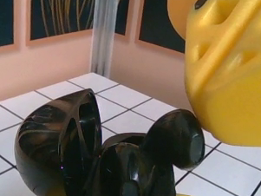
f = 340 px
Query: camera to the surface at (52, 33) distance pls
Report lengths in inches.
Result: 30.9 in
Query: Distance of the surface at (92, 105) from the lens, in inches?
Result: 3.9 in
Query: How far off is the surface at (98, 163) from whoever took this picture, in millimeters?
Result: 83 mm
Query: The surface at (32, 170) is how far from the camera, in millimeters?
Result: 73 mm
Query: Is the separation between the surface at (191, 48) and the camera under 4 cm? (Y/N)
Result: N
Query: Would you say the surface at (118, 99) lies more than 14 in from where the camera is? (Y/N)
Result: Y
